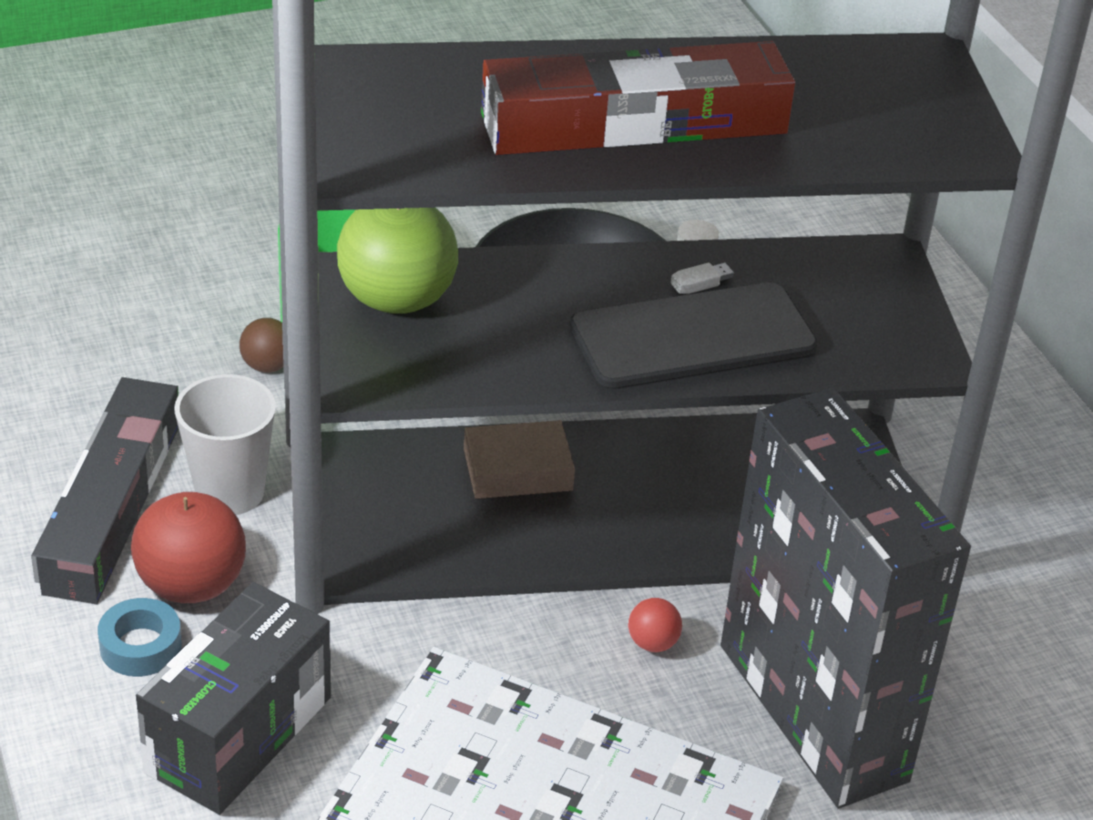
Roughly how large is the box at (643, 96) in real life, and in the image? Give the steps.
Physical size ≈ 19.0 cm
Opposite edges: (481, 107), (793, 87)
Size in the image = √((793 − 481)² + (107 − 87)²) = 313 px
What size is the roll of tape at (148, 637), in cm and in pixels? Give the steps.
Physical size ≈ 5.4 cm
Opposite edges: (98, 637), (180, 637)
Size in the image = 180 − 98 = 82 px
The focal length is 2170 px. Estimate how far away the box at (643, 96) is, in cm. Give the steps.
Depth = focal length × physical size ÷ size in the image = 2170 × 19.0 ÷ 313 = 131.7 cm
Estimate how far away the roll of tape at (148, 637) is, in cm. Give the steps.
Depth = focal length × physical size ÷ size in the image = 2170 × 5.4 ÷ 82 = 142.9 cm
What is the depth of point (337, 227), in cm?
170.6
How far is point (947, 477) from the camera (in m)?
1.485
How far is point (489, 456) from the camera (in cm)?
157.0
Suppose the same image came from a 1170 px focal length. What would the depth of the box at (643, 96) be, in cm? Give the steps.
Depth = focal length × physical size ÷ size in the image = 1170 × 19.0 ÷ 313 = 71.0 cm
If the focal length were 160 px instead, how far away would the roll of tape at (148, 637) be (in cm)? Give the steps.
Depth = focal length × physical size ÷ size in the image = 160 × 5.4 ÷ 82 = 10.5 cm
